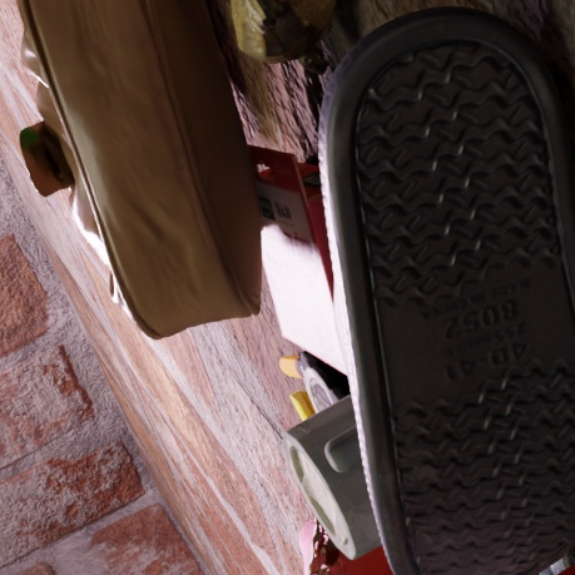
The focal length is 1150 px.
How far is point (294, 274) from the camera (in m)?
0.635
